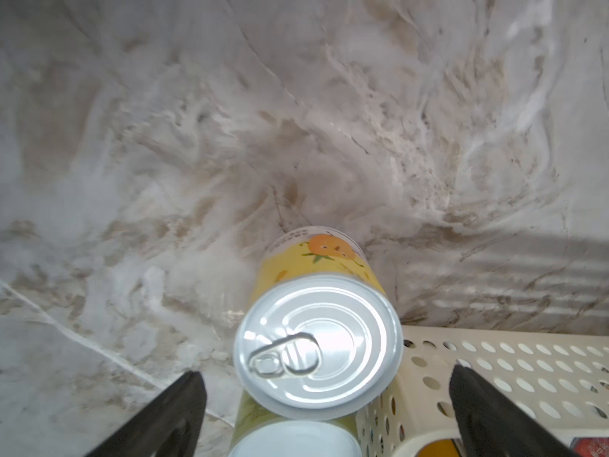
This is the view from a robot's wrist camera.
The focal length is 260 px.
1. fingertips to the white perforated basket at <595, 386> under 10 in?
Yes
